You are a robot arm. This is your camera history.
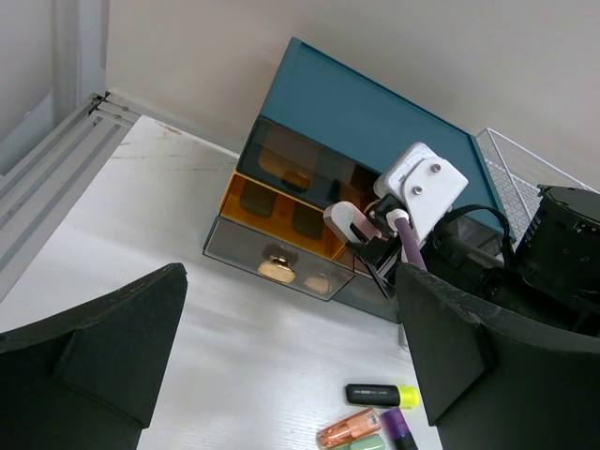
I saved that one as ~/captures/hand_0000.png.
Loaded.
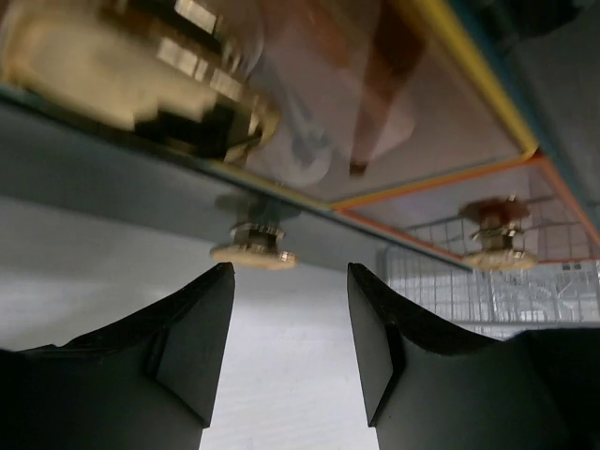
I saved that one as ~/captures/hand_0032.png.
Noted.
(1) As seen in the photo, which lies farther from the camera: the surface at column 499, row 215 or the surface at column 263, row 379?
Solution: The surface at column 263, row 379
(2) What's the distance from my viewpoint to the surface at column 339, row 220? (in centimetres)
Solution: 15.4 cm
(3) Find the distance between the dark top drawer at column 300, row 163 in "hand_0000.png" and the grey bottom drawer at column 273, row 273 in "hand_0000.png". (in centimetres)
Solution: 11.9 cm
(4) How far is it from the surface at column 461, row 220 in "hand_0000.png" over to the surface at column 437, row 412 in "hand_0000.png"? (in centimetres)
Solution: 34.9 cm
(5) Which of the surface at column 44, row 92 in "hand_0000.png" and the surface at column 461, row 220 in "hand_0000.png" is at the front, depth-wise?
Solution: The surface at column 461, row 220 in "hand_0000.png"
